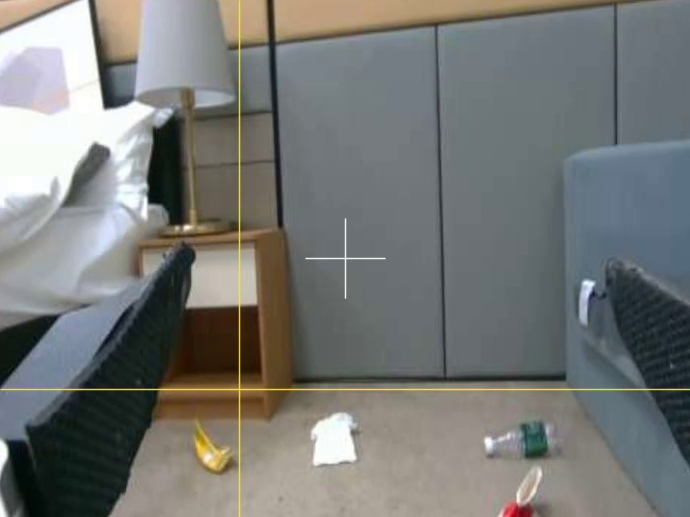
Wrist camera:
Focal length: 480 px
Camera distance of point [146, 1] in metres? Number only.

1.51

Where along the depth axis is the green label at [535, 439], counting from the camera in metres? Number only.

1.14

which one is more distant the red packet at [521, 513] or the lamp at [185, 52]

lamp

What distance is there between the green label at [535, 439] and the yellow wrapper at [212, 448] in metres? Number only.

0.81

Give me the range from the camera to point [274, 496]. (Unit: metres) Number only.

1.07

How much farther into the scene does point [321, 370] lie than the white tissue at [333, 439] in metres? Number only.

0.48

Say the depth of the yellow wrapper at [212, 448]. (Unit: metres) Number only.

1.23

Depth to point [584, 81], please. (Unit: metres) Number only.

1.53

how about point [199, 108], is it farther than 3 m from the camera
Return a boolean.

False

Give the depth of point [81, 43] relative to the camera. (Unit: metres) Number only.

1.73

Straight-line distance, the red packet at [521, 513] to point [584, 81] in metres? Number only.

1.13

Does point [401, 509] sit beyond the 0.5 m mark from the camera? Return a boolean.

True

